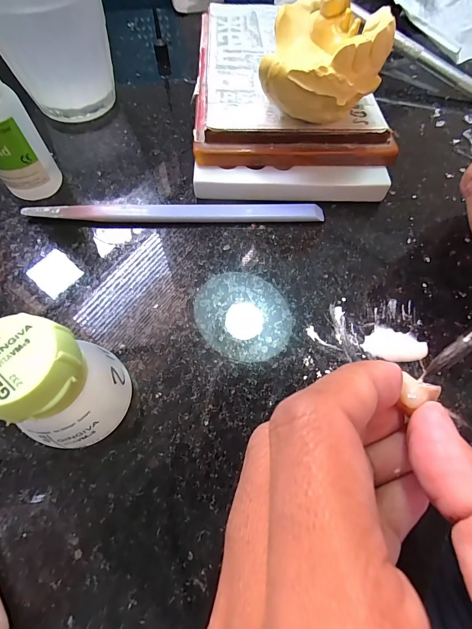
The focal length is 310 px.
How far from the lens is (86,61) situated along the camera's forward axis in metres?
0.161

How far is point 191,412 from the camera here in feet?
0.355

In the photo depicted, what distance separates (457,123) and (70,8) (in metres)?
0.219

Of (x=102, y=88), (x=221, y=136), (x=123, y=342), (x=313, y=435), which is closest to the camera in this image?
(x=313, y=435)

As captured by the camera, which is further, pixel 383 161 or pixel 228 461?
pixel 383 161

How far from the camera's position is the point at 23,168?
0.136 m

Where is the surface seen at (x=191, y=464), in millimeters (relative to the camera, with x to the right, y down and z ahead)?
(-14, 49, 101)

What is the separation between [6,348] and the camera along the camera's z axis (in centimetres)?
7.2

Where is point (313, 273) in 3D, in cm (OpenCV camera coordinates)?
(3.4, -1.8, 13.6)

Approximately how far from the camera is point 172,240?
0.143 m

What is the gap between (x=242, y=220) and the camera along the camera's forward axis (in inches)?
5.77

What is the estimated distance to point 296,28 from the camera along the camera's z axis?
0.144 m

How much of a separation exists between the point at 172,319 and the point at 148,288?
0.061ft

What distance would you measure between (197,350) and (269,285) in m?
0.042

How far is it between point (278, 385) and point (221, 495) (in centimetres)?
4.0

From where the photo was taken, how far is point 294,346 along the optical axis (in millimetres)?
120

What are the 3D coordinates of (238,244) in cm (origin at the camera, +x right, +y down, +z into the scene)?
(0.1, -3.2, 14.2)

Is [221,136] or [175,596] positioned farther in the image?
[221,136]

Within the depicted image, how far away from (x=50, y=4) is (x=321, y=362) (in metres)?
0.192

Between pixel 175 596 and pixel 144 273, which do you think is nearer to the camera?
pixel 175 596

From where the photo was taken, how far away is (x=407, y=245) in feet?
0.471

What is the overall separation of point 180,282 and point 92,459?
73 millimetres

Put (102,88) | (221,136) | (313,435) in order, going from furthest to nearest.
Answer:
1. (102,88)
2. (221,136)
3. (313,435)
